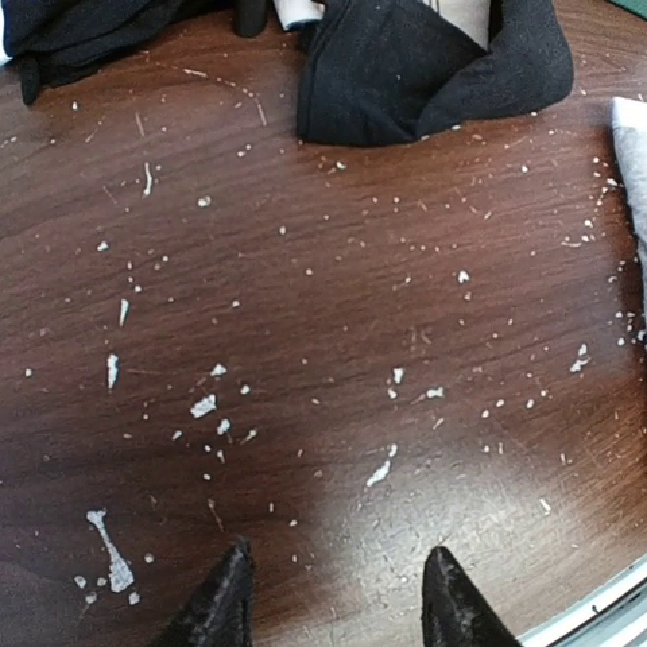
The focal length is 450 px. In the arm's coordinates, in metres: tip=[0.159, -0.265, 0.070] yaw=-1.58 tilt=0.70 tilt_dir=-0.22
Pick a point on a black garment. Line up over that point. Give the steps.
Black garment: at (394, 74)
Where the gripper would land: (307, 525)
Gap right in the picture ~ 0.029 m
Gap up in the picture ~ 0.173 m
Picture right, in the arm's axes = (cos(yaw), sin(yaw)) = (cos(-1.58), sin(-1.58)) = (-0.009, -1.000)
Picture up, in the arm's axes = (-sin(yaw), cos(yaw)) = (1.000, -0.009)
Move = gap right * picture right + gap up * picture up = 0.029 * (-0.009, -1.000) + 0.173 * (1.000, -0.009) = (0.173, -0.031) m
New position = tip + move = (0.159, -0.265) + (0.173, -0.031) = (0.332, -0.296) m
Distance to move = sqrt(0.173**2 + (-0.031)**2) = 0.176 m
Lined up already (within 0.02 m)? 0.176 >= 0.02, so no
